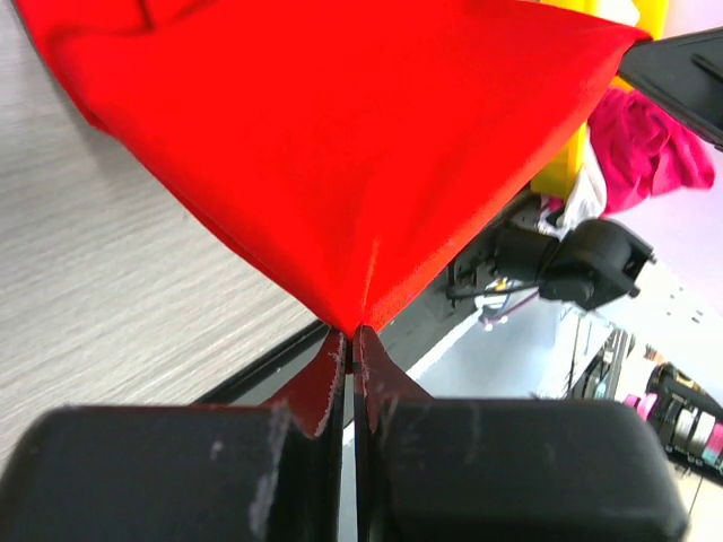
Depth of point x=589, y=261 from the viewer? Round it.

17 inches

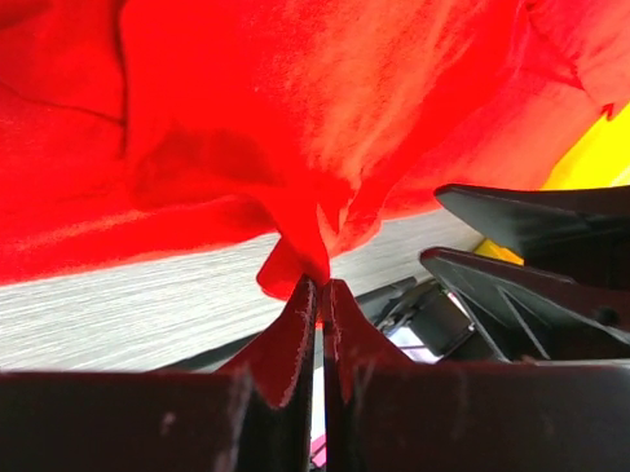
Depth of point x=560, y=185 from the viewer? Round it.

23 inches

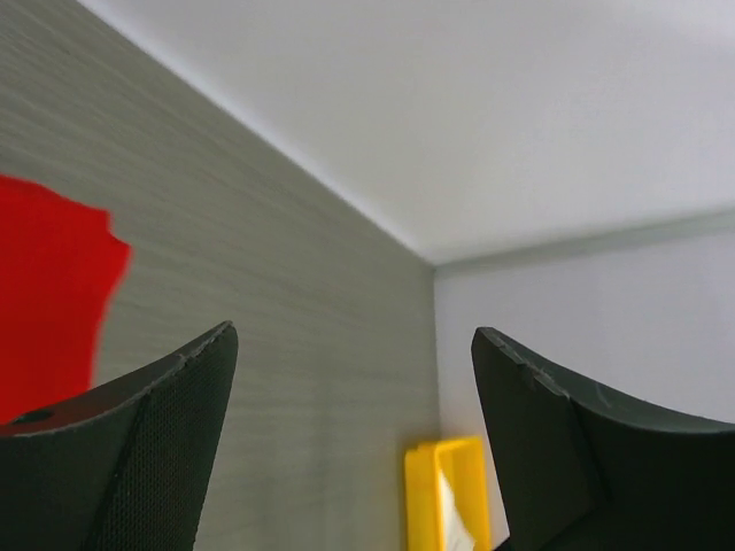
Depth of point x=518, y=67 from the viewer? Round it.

18 inches

